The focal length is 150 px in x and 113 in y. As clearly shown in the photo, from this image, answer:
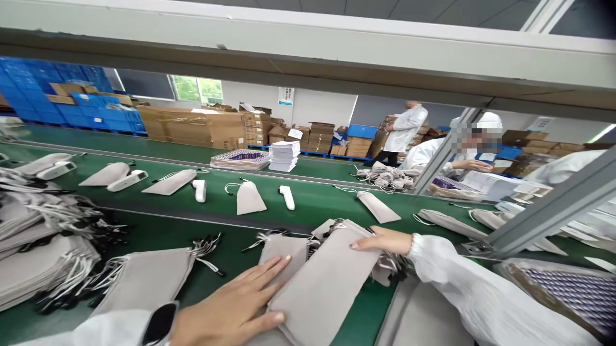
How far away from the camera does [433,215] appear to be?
1.587 ft

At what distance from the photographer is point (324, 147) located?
11.140 ft

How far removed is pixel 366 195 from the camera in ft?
1.829

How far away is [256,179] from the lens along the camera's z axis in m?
0.675

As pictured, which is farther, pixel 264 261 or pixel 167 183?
pixel 167 183

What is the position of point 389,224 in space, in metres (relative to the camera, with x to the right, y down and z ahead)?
(0.247, 0.213, 0.478)

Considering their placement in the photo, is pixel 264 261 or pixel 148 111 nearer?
pixel 264 261

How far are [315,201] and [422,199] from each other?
515mm

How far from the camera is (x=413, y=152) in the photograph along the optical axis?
1025 millimetres

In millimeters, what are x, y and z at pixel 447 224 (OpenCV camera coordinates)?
(419, 205, 461)

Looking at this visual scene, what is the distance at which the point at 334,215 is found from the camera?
476 millimetres

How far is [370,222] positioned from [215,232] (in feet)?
1.399

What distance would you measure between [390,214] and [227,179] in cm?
64.7

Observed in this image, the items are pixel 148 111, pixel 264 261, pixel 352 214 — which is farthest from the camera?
pixel 148 111

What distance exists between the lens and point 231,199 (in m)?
0.497

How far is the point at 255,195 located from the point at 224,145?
93.5cm

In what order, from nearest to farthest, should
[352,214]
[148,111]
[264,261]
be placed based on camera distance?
[264,261] < [352,214] < [148,111]

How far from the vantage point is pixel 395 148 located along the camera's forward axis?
2.372 metres

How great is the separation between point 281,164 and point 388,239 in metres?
0.603

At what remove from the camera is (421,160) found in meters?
0.959

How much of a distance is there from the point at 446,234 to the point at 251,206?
0.596m

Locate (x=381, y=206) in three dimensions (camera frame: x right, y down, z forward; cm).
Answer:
(23.7, 14.3, 51.0)
